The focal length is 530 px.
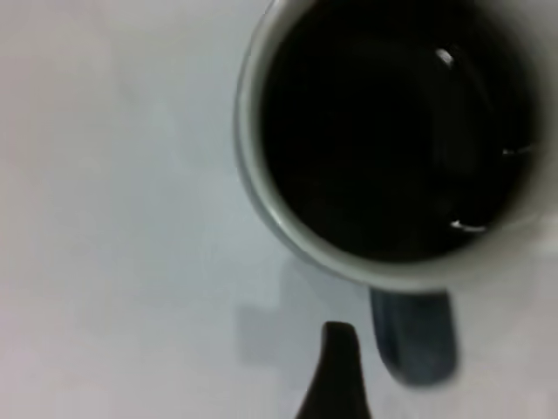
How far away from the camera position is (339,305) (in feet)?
0.803

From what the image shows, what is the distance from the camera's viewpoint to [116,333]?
0.803 feet

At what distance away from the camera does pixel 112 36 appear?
23.3cm

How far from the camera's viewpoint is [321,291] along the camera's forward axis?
0.244 m

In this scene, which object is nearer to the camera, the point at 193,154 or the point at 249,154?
the point at 249,154

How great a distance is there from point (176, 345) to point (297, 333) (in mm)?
56

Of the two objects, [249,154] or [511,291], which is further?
[511,291]

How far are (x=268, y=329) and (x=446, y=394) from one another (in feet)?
0.291

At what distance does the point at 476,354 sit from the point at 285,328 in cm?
8.9

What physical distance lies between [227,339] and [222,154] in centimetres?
8.5

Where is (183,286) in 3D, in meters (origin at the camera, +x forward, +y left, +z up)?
(0.243, 0.042, -0.033)

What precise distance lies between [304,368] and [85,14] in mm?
185

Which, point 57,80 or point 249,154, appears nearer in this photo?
point 249,154

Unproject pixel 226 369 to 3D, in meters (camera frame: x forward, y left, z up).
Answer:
(0.247, 0.022, -0.072)

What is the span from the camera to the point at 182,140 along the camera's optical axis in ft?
0.778

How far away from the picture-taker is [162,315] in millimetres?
244

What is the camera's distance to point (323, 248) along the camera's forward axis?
0.484ft

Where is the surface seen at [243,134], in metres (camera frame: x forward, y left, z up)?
(0.151, 0.009, 0.023)

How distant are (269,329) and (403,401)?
7.1cm

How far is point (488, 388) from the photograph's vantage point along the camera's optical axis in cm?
24.9

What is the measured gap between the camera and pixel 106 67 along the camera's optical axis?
23.4cm
